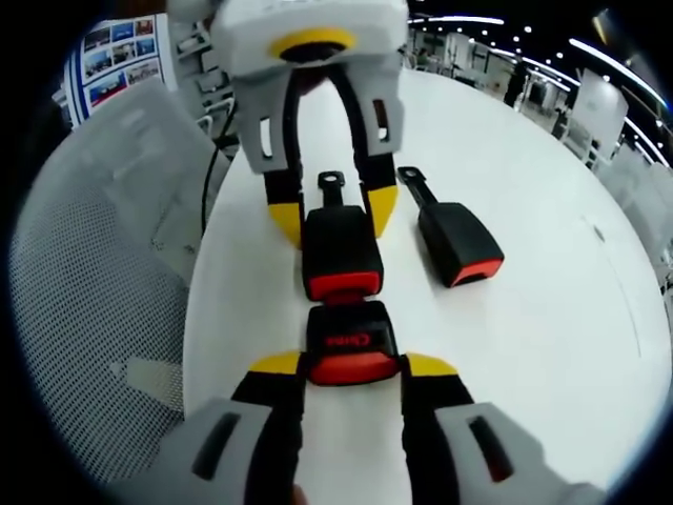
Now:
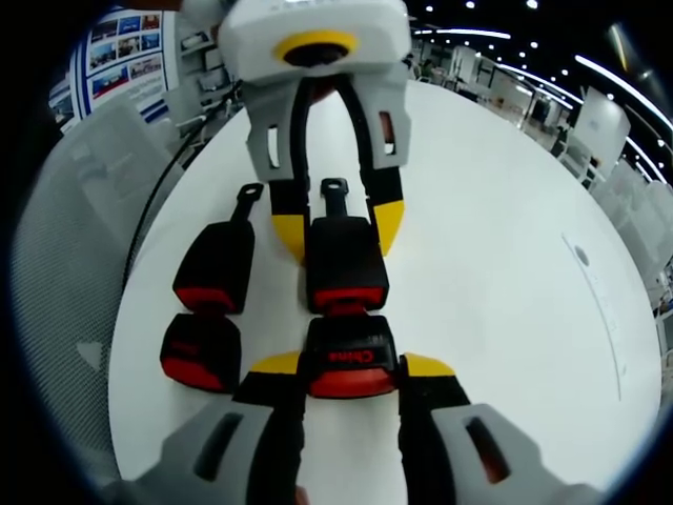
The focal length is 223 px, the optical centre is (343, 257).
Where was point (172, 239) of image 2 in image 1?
[249, 230]
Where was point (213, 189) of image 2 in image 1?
hidden
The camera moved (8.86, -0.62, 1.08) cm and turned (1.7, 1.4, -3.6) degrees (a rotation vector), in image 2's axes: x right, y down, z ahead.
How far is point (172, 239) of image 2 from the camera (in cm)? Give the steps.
Match in image 1: (249, 230)
Lens distortion: too large to triangulate
Depth ≈ 18.4 cm
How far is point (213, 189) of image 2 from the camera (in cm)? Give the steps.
Match in image 1: hidden, so can't triangulate
Depth ≈ 23.4 cm
